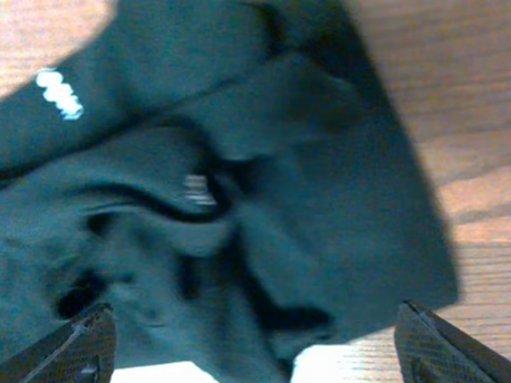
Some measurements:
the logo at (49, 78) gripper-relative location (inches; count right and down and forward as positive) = (-5.2, -1.8, 6.7)
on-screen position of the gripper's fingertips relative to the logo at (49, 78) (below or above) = below
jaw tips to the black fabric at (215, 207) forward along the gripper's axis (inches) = 4.4
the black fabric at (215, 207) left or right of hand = left
